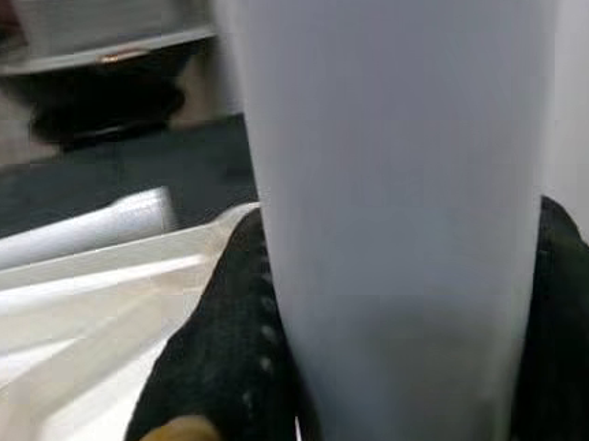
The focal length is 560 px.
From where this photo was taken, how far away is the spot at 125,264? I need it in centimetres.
41.8 centimetres
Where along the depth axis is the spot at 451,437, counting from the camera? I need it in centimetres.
6.4 centimetres
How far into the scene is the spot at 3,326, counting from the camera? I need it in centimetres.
39.4 centimetres
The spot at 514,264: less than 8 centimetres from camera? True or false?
true
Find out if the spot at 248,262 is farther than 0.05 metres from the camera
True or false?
true
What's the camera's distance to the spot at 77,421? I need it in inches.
13.0 inches
